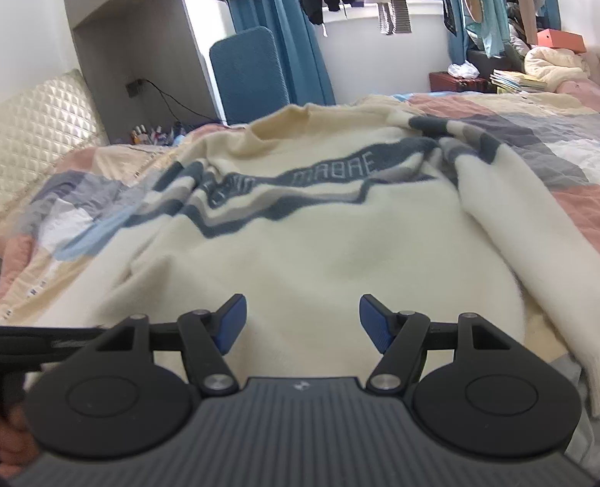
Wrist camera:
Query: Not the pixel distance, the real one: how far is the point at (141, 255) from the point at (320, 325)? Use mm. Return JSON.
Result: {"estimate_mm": 218}
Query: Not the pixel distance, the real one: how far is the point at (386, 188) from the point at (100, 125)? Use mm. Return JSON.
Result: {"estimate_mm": 1330}
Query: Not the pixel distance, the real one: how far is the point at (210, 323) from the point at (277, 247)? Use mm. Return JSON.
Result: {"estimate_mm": 197}
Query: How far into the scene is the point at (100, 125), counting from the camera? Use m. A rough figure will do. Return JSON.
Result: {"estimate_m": 1.00}
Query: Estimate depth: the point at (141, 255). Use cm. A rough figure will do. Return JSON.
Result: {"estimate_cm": 29}
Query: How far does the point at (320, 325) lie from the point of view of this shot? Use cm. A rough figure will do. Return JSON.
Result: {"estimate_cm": 21}
